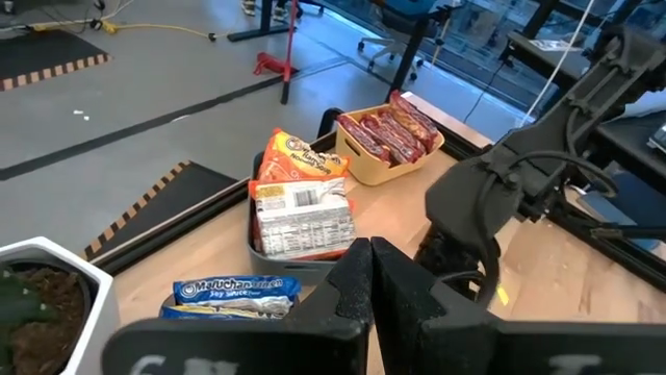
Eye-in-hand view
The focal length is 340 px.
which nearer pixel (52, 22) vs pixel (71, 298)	Pixel (71, 298).
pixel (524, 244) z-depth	65.0 cm.
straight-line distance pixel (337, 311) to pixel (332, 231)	37.9 cm.
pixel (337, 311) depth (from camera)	6.0 cm.
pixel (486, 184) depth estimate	26.3 cm.
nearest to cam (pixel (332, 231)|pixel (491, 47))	Pixel (332, 231).
